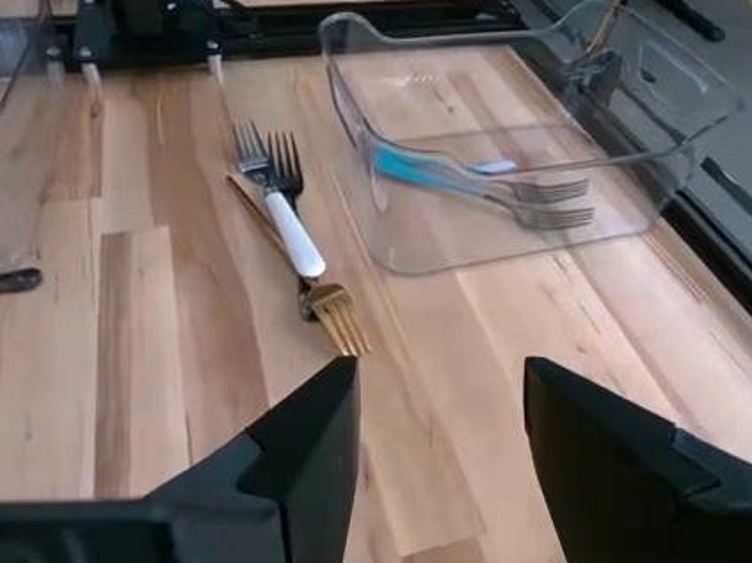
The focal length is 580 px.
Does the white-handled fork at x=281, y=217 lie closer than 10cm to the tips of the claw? no
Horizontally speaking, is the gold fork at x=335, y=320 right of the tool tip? no
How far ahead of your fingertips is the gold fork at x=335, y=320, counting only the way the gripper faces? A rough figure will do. Roughly 22cm ahead of the tips.
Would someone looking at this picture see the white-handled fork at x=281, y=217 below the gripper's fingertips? No.
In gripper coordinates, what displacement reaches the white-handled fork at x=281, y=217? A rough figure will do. The gripper should go 9cm to the left, 4cm down and 29cm forward.
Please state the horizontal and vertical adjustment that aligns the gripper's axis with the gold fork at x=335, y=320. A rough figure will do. The sideways and vertical offset from the gripper's axis to the gold fork at x=335, y=320 is 5cm to the left and 9cm down.
